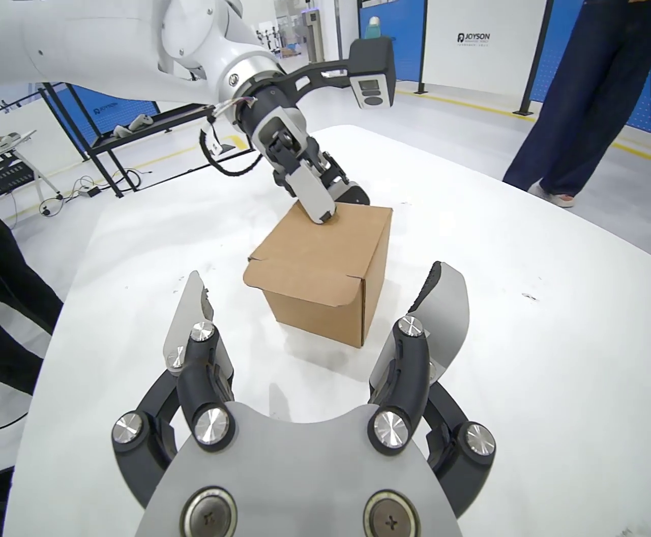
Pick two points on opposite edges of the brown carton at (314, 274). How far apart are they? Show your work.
Actual span ≈ 9.7 cm
Edges: (299, 327), (332, 217)
Span in the image = √((332 − 299)² + (327 − 217)²) = 115 px
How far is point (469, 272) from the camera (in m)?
0.22
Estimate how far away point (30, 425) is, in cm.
20.2
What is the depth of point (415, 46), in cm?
269.4
